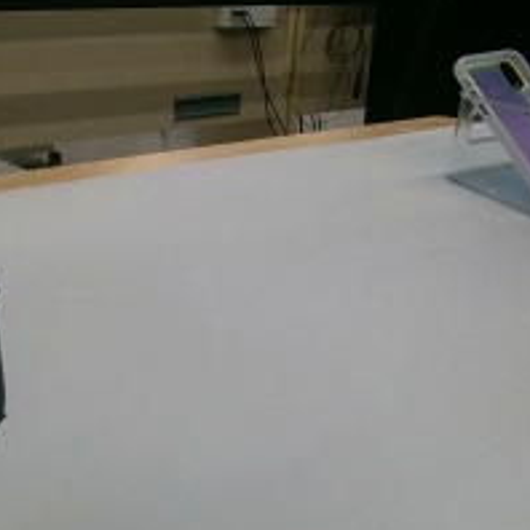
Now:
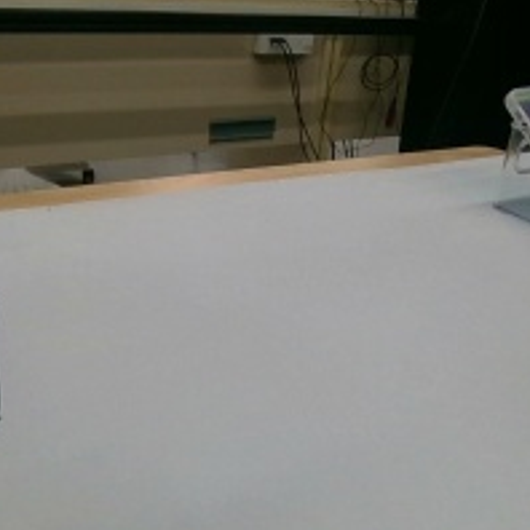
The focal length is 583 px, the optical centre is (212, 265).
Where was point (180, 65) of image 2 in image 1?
[141, 41]
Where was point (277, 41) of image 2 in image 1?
[239, 14]
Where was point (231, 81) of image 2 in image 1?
[194, 56]
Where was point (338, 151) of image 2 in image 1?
[306, 124]
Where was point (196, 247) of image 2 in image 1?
[138, 232]
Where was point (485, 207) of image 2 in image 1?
[438, 179]
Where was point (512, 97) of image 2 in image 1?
[461, 65]
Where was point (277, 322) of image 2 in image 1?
[215, 309]
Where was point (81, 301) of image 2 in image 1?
[12, 294]
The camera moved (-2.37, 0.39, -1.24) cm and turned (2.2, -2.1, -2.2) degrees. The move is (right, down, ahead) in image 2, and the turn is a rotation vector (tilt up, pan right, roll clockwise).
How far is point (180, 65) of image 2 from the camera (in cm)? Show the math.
Match in image 1: (141, 41)
Lens distortion: small
Corrected for the turn = (141, 41) rotated by (-2.2, 2.1, 2.2) degrees = (171, 65)
Parallax in x = 171 − 180 = -9 px, too small to triangulate
Depth ≈ 150.4 cm
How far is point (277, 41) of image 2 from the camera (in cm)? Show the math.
Match in image 1: (239, 14)
Lens distortion: small
Corrected for the turn = (239, 14) rotated by (-2.2, 2.1, 2.2) degrees = (269, 41)
Parallax in x = 269 − 277 = -8 px, too small to triangulate
Depth ≈ 156.7 cm
